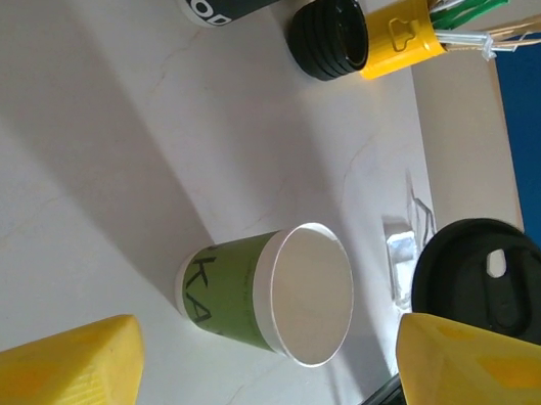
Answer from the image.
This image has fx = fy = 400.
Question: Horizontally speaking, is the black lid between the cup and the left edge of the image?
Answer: no

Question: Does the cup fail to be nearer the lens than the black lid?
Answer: yes

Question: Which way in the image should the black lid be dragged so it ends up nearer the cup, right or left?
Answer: left

